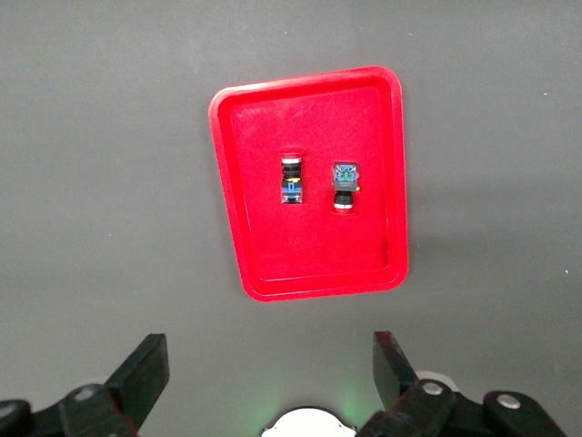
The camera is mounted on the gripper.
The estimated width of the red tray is 0.265m.
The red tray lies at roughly 0.578m from the camera.
